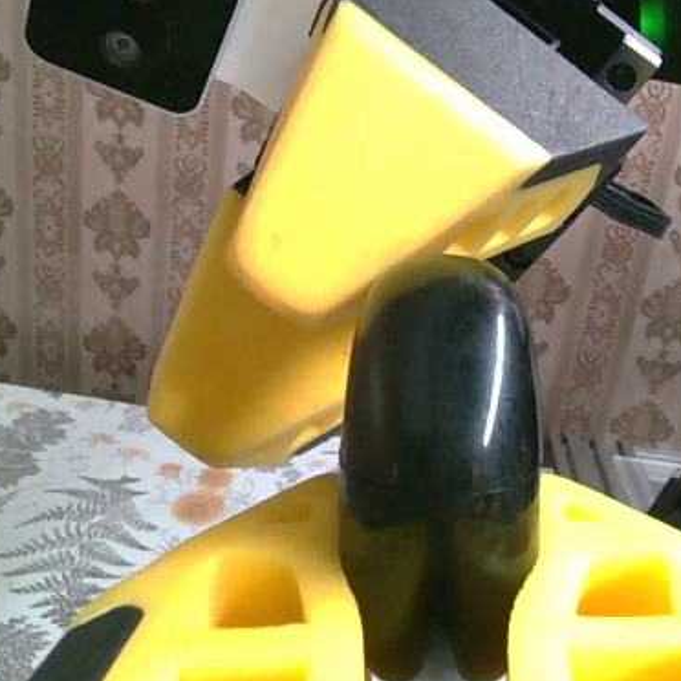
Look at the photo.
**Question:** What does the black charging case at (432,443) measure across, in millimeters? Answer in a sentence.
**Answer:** Measured across, the black charging case at (432,443) comes to 19 mm.

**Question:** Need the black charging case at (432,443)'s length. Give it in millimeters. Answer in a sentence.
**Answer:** The real-world length of the black charging case at (432,443) comes to approximately 35 mm.

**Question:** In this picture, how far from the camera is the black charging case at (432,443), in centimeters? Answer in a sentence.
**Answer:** The range from the camera to the black charging case at (432,443) is 6.4 cm.

